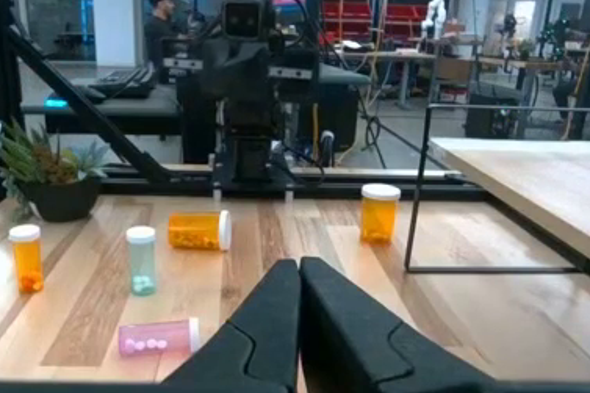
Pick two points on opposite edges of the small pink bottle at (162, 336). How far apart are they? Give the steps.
True size ≈ 6.7 cm
Edge pixels: (118, 340), (197, 334)
Apparent size = √((197 − 118)² + (340 − 334)²) = 79 px
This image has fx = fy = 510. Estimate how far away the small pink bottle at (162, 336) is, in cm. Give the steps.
Depth = focal length × true size ÷ apparent size = 510 × 6.7 ÷ 79 = 43.3 cm
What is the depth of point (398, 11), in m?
3.97
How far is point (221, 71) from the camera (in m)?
0.55
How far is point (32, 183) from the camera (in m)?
0.66
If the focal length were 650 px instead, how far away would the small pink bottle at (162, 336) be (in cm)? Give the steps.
Depth = focal length × true size ÷ apparent size = 650 × 6.7 ÷ 79 = 55.1 cm
